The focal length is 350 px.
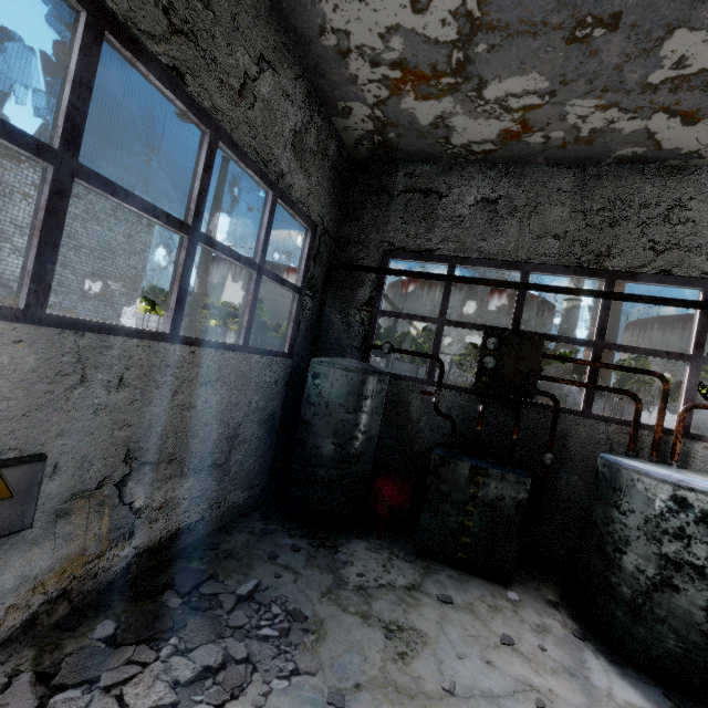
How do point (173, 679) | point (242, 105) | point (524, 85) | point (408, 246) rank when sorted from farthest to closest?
point (408, 246), point (524, 85), point (242, 105), point (173, 679)

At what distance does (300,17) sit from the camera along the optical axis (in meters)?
4.45

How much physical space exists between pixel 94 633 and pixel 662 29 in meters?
8.17

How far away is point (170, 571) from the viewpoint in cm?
410

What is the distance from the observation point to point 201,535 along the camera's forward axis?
4.92 metres

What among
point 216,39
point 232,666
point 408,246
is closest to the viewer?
point 232,666

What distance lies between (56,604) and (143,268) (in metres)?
31.4

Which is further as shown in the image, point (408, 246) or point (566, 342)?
point (408, 246)

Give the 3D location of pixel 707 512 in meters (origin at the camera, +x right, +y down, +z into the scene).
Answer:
(3.77, 1.69, 3.78)

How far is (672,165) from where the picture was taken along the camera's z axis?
573 cm

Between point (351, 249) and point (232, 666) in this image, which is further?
point (351, 249)

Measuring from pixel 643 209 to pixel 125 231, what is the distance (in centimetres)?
3181

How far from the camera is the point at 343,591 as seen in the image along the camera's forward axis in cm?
434

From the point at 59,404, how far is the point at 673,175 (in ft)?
28.6

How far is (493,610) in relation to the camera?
455cm

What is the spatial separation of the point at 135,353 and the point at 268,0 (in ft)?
14.7

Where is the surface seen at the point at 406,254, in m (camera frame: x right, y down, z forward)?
(1.04, -1.96, 7.01)

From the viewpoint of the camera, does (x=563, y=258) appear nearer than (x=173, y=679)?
No

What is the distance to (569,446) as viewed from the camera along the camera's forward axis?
19.3 feet

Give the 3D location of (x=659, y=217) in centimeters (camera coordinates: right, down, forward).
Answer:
(495, -221, 573)

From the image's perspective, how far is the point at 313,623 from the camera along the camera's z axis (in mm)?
3736

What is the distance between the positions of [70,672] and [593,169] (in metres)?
9.09

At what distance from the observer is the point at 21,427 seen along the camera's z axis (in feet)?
8.73
